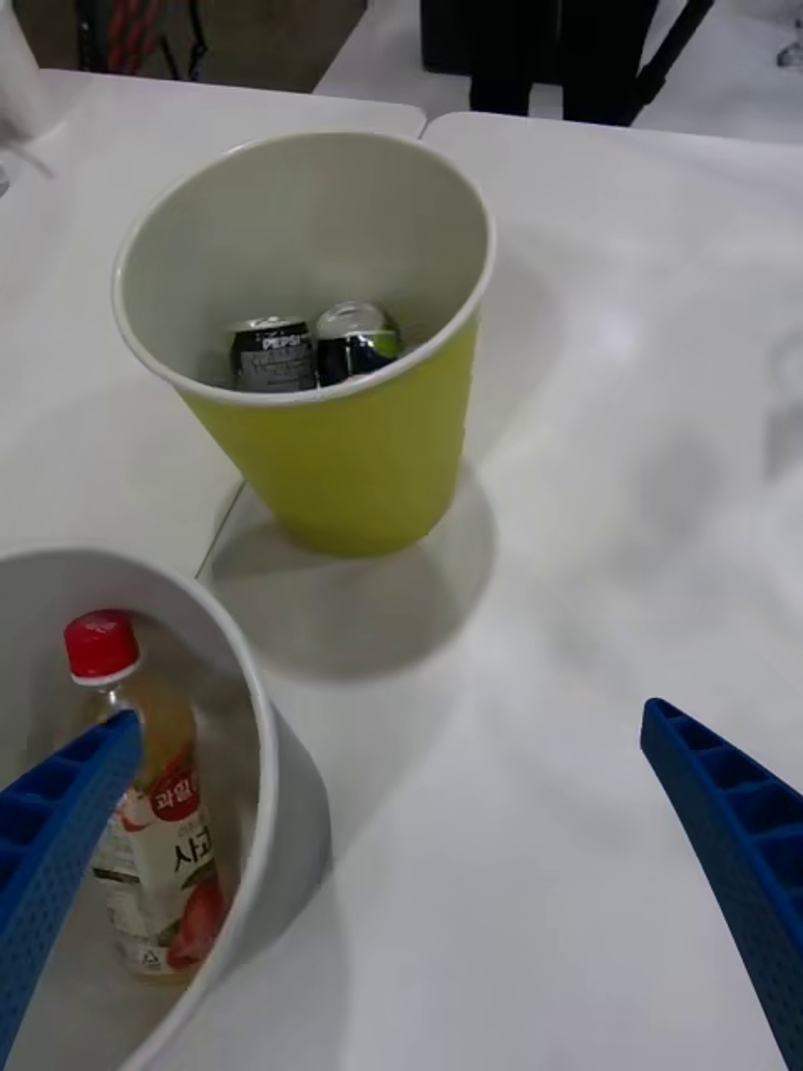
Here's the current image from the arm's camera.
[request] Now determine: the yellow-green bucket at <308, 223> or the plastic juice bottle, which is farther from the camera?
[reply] Depth comparison of the yellow-green bucket at <308, 223> and the plastic juice bottle: the farther is the yellow-green bucket.
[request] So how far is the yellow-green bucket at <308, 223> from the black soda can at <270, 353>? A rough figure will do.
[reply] distance from the yellow-green bucket at <308, 223> to the black soda can at <270, 353> is roughly 91 millimeters
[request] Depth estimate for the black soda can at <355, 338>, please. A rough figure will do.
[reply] The camera is separated from the black soda can at <355, 338> by 420 millimeters.
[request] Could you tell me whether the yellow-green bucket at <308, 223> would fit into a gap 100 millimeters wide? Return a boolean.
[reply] False
